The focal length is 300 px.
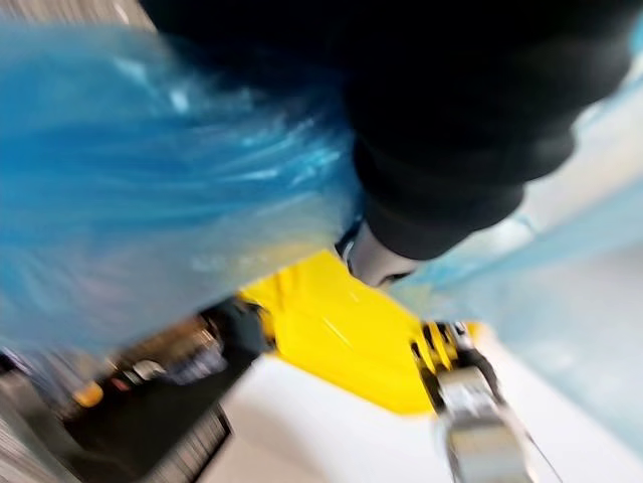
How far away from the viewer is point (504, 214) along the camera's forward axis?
9.1 cm

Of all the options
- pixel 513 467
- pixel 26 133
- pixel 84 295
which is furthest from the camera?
pixel 513 467

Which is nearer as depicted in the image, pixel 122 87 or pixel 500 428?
pixel 122 87

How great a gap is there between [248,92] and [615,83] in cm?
8.8

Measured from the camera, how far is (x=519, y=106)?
0.201 feet

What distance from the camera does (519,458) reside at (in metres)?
0.260

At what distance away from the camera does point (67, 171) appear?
0.380 ft

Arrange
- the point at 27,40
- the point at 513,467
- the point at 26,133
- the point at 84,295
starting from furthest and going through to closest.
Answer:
the point at 513,467 → the point at 84,295 → the point at 26,133 → the point at 27,40

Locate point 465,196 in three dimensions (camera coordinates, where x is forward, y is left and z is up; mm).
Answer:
(83, -36, 14)

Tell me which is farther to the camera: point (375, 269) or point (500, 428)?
point (500, 428)

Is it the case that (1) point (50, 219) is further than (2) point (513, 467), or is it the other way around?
(2) point (513, 467)

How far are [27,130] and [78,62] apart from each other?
45mm

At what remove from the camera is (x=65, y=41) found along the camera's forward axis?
87 mm

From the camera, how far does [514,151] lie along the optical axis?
0.070m

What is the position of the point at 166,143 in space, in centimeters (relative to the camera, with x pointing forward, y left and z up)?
(10.3, 5.6, 3.6)

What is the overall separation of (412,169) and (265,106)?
50 millimetres

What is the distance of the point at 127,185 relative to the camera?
0.395 ft

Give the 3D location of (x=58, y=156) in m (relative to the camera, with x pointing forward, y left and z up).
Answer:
(0.114, 0.104, 0.035)

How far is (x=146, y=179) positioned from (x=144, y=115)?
2.4 cm

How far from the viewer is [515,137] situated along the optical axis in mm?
67

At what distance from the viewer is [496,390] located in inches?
11.84

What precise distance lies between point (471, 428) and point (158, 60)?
33.8 centimetres

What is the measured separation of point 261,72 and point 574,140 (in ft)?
0.276
